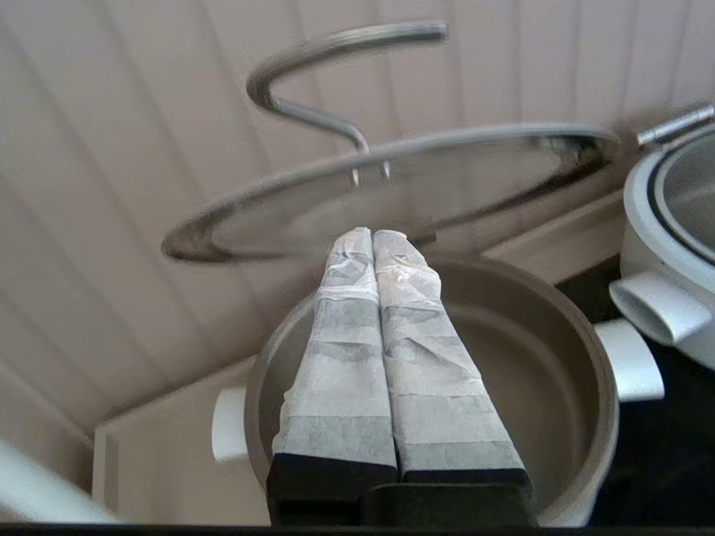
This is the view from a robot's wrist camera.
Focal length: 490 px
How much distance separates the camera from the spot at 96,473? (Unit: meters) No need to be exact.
0.54
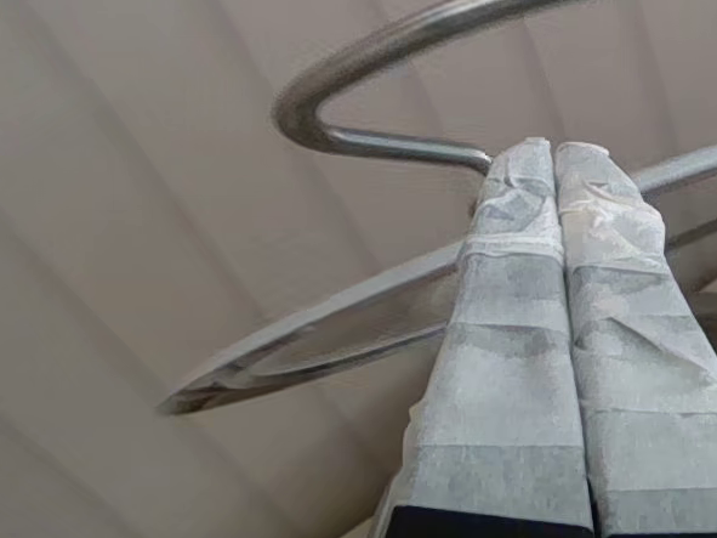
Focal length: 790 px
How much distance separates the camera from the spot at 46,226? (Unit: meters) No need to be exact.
0.44
